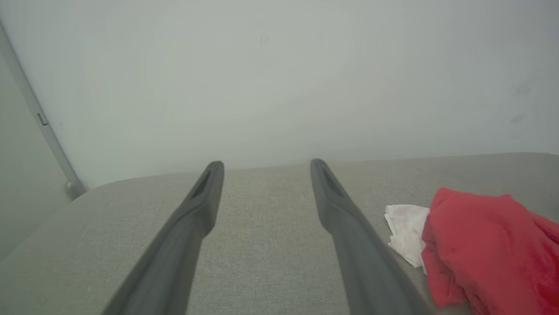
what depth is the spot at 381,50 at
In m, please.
It's 0.543m away.
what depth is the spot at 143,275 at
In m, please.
It's 0.056m away.
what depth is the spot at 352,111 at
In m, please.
It's 0.612m away.
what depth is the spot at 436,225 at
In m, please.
It's 0.204m away.
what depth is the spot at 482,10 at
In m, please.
It's 0.502m away.
